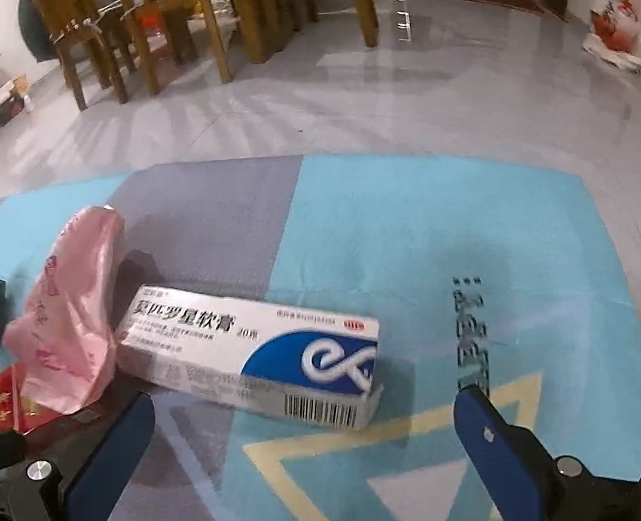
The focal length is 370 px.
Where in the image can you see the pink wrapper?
(73, 310)

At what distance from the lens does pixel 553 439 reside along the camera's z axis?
5.28 inches

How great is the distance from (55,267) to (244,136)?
2.870ft

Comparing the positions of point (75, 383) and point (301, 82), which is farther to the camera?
point (301, 82)

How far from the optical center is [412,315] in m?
0.188

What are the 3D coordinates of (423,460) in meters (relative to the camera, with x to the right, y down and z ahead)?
(0.046, 0.087, 0.140)

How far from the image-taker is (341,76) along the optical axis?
1161mm

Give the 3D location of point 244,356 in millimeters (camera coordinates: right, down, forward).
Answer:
(-34, 42, 157)

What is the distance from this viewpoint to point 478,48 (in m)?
1.326

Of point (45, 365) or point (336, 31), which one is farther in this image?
point (336, 31)

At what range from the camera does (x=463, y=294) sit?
0.629ft

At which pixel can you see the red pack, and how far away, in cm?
[13, 404], 14.8 cm

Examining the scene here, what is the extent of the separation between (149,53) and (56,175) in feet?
2.003

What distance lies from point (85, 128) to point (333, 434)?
1641mm

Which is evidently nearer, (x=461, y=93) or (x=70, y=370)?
(x=70, y=370)

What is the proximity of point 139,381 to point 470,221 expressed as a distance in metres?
0.222

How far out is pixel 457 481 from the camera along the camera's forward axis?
0.132 m

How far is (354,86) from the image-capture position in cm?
109.3

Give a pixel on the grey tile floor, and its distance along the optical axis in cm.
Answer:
(432, 96), 101.1 cm

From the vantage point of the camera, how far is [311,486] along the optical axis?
13.7 centimetres
